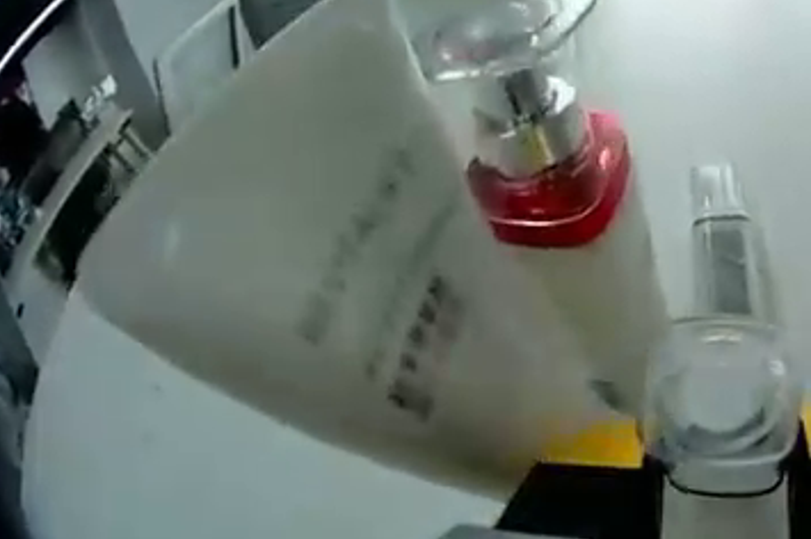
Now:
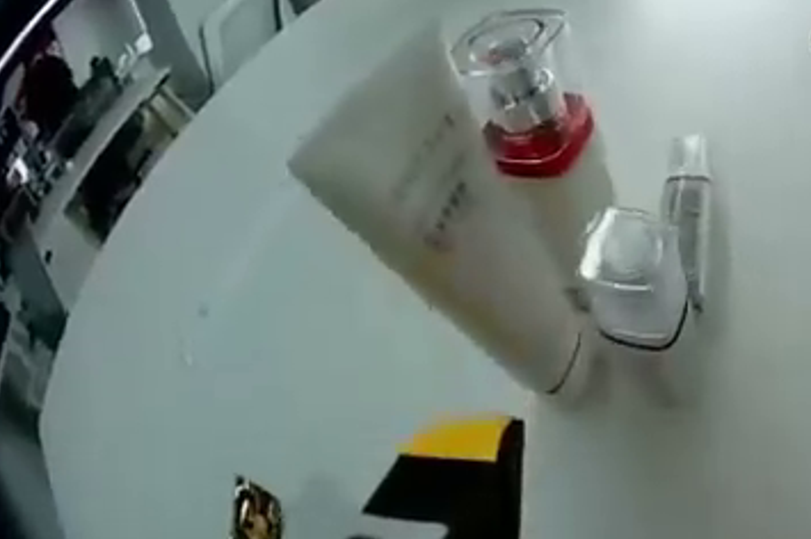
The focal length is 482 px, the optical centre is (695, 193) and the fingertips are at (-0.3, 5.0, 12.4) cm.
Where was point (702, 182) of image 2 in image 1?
[739, 222]
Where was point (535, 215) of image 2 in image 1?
[553, 298]
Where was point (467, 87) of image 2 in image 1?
[436, 99]
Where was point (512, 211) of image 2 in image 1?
[523, 304]
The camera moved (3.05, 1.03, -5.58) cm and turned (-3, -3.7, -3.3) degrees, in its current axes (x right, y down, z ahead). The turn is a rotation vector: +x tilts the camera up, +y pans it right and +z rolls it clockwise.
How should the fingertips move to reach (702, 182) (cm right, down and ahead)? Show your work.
In image 1: (739, 222)
Lens distortion: small
With the camera's turn undone = (739, 222) rotated by (3, 3.7, 3.3) degrees = (769, 200)
Shift in x = 769 − 702 = 67 px
Pixels from centre = 769 − 695 = 74 px
Depth = (focal length × move right − pixels from centre × move ahead) / shift = (482 × 3.05 − 74 × (-5.58)) / 67 = (1470.1 − (-412.92)) / 67 = 1883.02 / 67 = 28.1 cm
Right of the camera = (x − centre x) × depth / focal length = (702 − 695) × 28.1 / 482 = 0.4 cm
Down from the camera = (y − centre y) × depth / focal length = (182 − 193) × 28.1 / 482 = -0.6 cm
Offset = (right, down, depth) − fingertips = (0.4, -0.6, 28.1) − (-0.3, 5.0, 12.4) = (0.7, -5.6, 15.7) cm
Between the fingers? no
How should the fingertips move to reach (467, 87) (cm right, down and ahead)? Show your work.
In image 1: (436, 99)
Lens distortion: too large to triangulate
Estimated depth ≈ 13.5 cm
Right of the camera ≈ -7.1 cm
Down from the camera ≈ -3.3 cm
Offset = (right, down, depth) − fingertips = (-7.1, -3.3, 13.5) − (-0.3, 5.0, 12.4) = (-6.8, -8.3, 1.1) cm
Between the fingers? no
